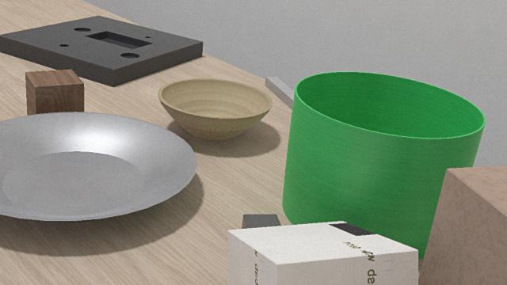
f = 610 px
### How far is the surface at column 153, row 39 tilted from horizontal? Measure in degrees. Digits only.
2

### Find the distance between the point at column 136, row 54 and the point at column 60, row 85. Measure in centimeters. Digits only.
19.7

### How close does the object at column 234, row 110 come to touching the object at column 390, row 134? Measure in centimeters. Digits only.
6.0

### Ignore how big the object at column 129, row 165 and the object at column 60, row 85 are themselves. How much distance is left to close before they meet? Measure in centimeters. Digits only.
1.6

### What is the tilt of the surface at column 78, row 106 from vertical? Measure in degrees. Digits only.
0

